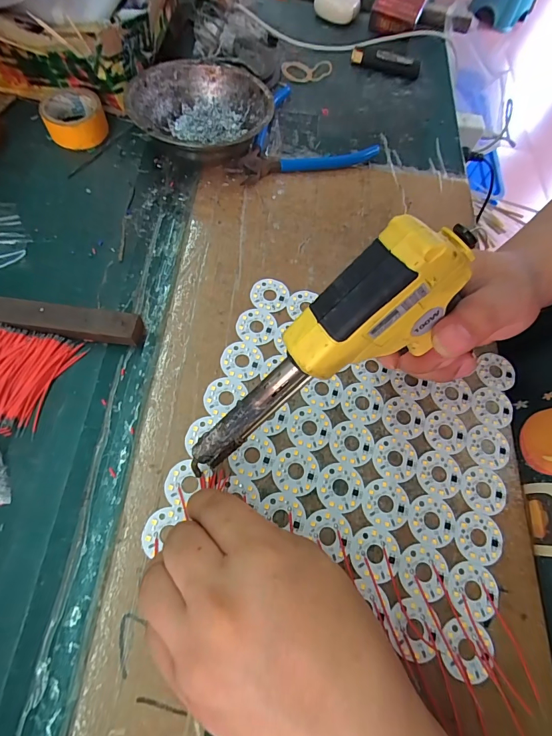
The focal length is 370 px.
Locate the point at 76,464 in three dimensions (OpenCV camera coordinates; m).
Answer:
(-0.129, 0.062, 0.240)

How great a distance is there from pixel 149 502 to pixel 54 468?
0.221 feet

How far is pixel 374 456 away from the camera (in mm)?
253

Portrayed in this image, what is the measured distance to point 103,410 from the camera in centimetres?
25.6

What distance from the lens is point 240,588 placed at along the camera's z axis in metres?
0.14

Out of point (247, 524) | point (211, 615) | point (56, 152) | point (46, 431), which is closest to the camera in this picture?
point (211, 615)

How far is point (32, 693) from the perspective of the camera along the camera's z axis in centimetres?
19.5

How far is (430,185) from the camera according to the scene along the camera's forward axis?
364mm

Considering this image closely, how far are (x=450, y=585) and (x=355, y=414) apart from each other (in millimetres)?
117

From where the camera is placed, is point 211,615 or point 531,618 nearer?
point 211,615

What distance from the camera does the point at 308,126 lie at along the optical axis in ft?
1.28

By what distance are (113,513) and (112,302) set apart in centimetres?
15.5

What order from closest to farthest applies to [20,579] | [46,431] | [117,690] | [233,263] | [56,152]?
[117,690] → [20,579] → [46,431] → [233,263] → [56,152]

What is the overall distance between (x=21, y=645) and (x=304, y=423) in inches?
7.93

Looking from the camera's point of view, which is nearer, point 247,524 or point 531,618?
point 247,524

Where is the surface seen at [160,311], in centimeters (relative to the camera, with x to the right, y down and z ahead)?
(-9.0, -4.4, 28.9)

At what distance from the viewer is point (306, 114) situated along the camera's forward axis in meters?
0.40

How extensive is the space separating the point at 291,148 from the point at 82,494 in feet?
1.17

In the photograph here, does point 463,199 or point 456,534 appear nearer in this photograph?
point 456,534

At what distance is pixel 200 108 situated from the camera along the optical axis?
37.1cm

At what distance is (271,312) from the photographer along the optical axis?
0.956 feet

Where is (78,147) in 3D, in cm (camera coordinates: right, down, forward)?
(-18.6, -20.8, 35.1)

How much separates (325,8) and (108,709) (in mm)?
698
